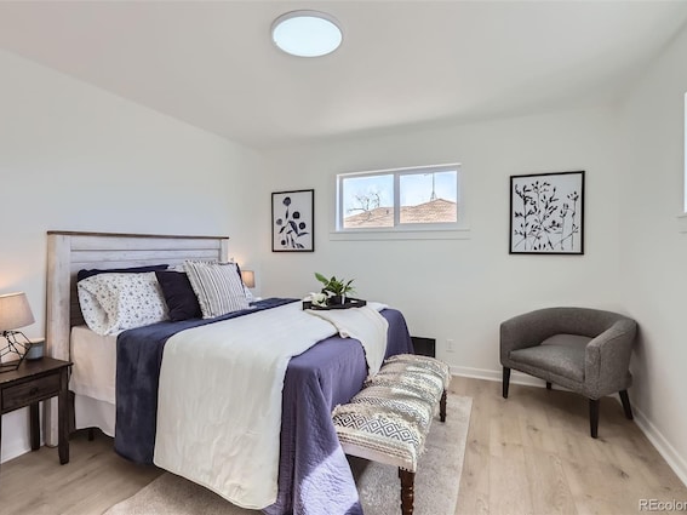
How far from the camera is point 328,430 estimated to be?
1596 millimetres

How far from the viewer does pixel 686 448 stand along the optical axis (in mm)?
2082

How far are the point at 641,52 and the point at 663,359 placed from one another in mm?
1906

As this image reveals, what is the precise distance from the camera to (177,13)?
1.87 m

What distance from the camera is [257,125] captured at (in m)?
3.60

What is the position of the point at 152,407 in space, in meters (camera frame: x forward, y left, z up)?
(1.99, 1.05, -0.82)

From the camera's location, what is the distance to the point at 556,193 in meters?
3.36

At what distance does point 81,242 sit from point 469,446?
9.71 ft

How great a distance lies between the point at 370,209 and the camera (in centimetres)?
417

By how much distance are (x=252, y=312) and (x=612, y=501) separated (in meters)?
2.37

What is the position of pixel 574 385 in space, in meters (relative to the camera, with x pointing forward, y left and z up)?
(2.62, -1.59, -0.89)

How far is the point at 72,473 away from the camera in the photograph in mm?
2054

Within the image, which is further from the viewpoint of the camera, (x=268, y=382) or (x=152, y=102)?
(x=152, y=102)

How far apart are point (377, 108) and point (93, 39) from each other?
6.70ft

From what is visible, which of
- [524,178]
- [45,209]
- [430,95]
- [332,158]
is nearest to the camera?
[45,209]

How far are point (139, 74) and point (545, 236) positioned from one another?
3516mm

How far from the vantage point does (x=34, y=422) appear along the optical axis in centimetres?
227

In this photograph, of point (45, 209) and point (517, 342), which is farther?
point (517, 342)

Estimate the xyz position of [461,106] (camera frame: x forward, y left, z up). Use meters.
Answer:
(3.16, -0.98, 1.28)

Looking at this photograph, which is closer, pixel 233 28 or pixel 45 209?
pixel 233 28

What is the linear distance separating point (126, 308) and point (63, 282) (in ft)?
1.71

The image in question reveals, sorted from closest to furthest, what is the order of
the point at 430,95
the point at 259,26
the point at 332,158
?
the point at 259,26, the point at 430,95, the point at 332,158

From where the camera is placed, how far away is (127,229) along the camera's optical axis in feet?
9.74
